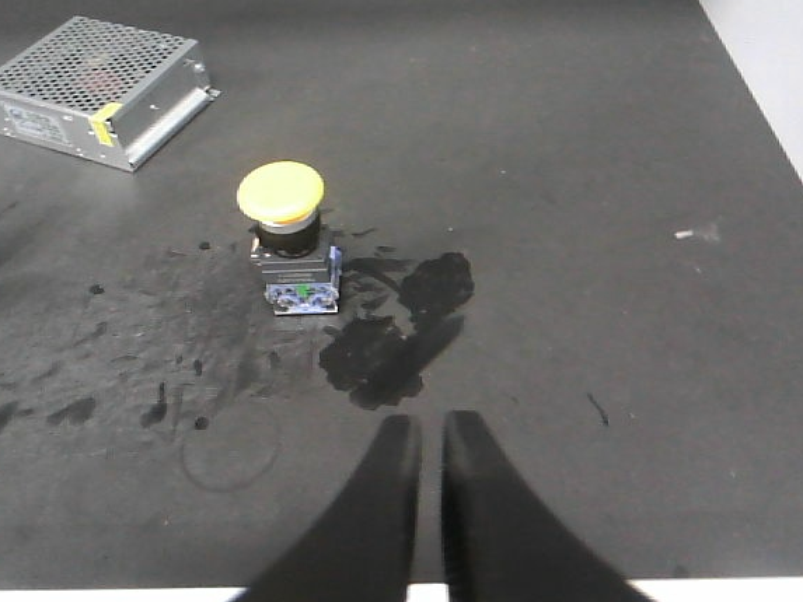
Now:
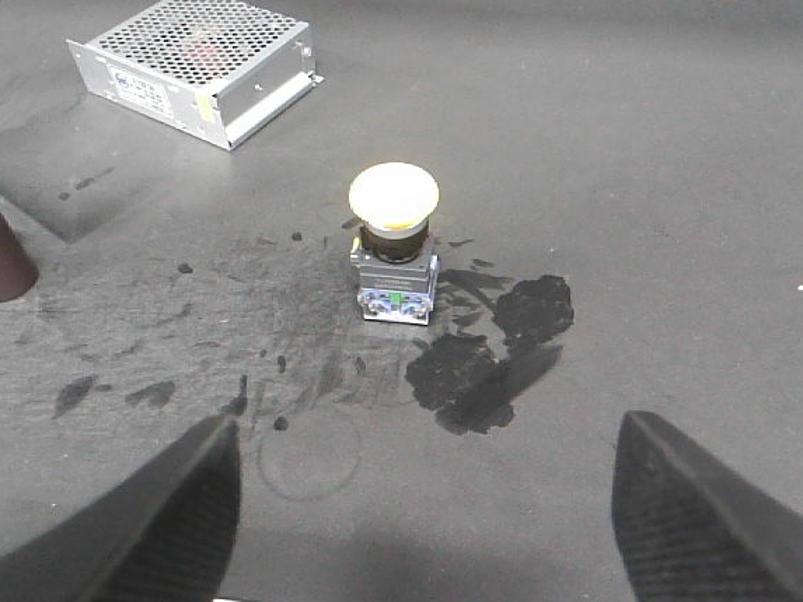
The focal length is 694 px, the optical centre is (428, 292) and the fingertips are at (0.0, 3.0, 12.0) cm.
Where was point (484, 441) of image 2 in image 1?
[396, 412]
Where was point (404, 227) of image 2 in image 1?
[294, 221]
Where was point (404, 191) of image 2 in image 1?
[289, 187]
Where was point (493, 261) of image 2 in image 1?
[396, 245]
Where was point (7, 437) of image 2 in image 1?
out of view
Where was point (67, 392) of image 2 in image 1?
out of view
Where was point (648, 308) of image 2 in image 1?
[541, 271]
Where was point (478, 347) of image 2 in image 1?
[386, 327]
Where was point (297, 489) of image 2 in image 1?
[221, 480]
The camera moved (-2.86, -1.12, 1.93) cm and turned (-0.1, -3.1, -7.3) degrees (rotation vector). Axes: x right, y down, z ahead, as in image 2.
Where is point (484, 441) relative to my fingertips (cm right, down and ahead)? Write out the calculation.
Same point in image 1: (396, 412)
Lens distortion: small
Corrected for the turn = (396, 412) rotated by (0.1, 3.1, 7.3) degrees = (419, 408)
Disparity in x = 419 - 484 = -65 px
Pixels from centre = 419 - 428 = -9 px
Depth = (focal length * move right - pixels from centre * move ahead) / disparity = (694 * (-2.86) - (-9) * 1.93) / (-65) = (-1984.84 - (-17.37)) / (-65) = -1967.47 / (-65) = 30.3 cm
Right of the camera = (x - centre x) * depth / focal length = (484 - 428) * 30.3 / 694 = 2.4 cm
Down from the camera = (y - centre y) * depth / focal length = (441 - 292) * 30.3 / 694 = 6.5 cm
Offset = (right, down, depth) - fingertips = (2.4, 6.5, 30.3) - (0.0, 3.0, 12.0) = (2.4, 3.5, 18.3) cm
Between the fingers? no
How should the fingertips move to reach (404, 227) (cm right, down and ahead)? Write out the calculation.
Same point in image 1: (294, 221)
Lens distortion: small
Corrected for the turn = (294, 221) rotated by (0.1, 3.1, 7.3) degrees = (343, 206)
Disparity in x = 343 - 404 = -61 px
Pixels from centre = 343 - 428 = -85 px
Depth = (focal length * move right - pixels from centre * move ahead) / disparity = (694 * (-2.86) - (-85) * 1.93) / (-61) = (-1984.84 - (-164.05)) / (-61) = -1820.79 / (-61) = 29.8 cm
Right of the camera = (x - centre x) * depth / focal length = (404 - 428) * 29.8 / 694 = -1.0 cm
Down from the camera = (y - centre y) * depth / focal length = (227 - 292) * 29.8 / 694 = -2.8 cm
Offset = (right, down, depth) - fingertips = (-1.0, -2.8, 29.8) - (0.0, 3.0, 12.0) = (-1.0, -5.8, 17.8) cm
Between the fingers? no
